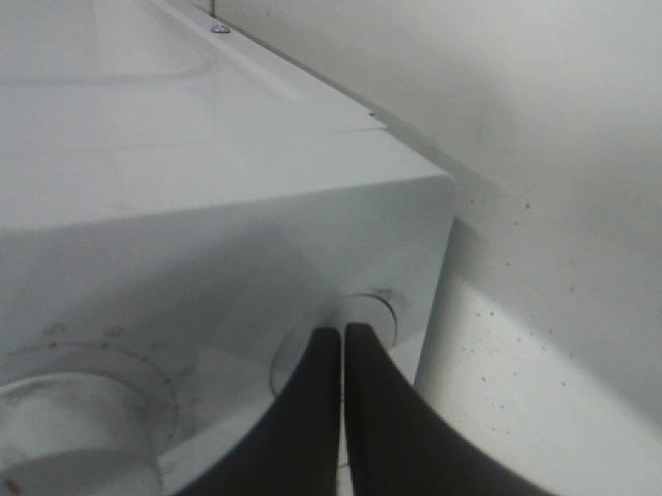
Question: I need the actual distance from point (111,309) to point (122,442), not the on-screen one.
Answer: Around 2.2 cm, point to point.

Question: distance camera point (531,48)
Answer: It's about 12.3 cm away.

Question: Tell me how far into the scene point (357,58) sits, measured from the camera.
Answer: Its depth is about 19.1 cm.

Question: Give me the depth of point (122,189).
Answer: Roughly 9.2 cm.

